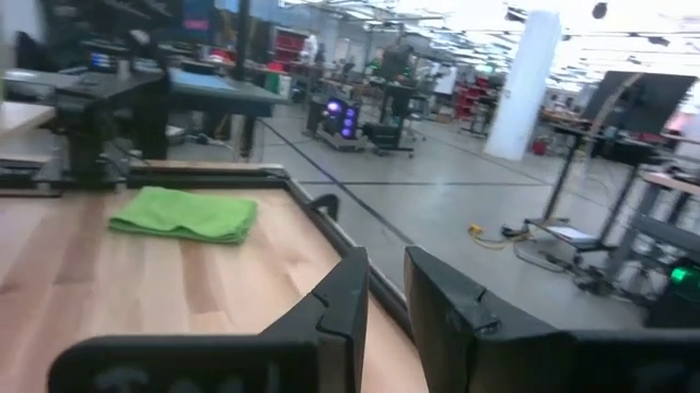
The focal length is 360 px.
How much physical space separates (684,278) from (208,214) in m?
2.560

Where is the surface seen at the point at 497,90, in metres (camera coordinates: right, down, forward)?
(2.288, -1.696, 5.540)

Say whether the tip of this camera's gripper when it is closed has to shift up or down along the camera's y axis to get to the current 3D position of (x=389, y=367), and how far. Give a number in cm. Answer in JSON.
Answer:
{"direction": "down", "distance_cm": 15.8}

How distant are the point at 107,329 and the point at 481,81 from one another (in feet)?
19.679

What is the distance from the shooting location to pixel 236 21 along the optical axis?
1.389 m

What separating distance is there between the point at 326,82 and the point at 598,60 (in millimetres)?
3739

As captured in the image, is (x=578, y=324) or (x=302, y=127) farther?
(x=302, y=127)

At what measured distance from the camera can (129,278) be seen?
0.422m

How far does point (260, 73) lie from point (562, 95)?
4338 millimetres

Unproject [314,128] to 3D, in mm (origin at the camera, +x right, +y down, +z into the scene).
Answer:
(-537, -1030, 5236)

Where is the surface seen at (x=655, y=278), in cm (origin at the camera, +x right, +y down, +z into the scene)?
(207.9, 55.2, 239.8)

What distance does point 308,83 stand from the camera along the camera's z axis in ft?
17.470

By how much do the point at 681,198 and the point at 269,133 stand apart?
4.425m

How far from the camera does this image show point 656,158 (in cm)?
246.7

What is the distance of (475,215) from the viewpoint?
134.75 inches

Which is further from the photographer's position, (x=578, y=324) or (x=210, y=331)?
(x=578, y=324)

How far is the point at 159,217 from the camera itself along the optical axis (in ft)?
1.789

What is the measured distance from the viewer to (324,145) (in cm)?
495.1

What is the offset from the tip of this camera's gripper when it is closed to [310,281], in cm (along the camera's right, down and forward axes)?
(-6.7, 9.5, 37.8)

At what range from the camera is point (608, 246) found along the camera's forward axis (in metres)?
2.836

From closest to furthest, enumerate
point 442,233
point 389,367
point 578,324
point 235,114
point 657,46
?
point 389,367 < point 235,114 < point 578,324 < point 442,233 < point 657,46

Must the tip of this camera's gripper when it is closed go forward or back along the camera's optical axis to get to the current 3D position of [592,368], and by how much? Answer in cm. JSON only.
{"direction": "back", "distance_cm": 7.3}

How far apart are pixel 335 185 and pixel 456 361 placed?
11.430 ft

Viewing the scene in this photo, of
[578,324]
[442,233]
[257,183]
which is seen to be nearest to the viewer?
[257,183]

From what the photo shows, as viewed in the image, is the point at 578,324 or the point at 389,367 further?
the point at 578,324

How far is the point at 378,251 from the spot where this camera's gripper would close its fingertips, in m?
2.352

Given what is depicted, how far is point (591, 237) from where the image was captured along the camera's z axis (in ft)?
9.771
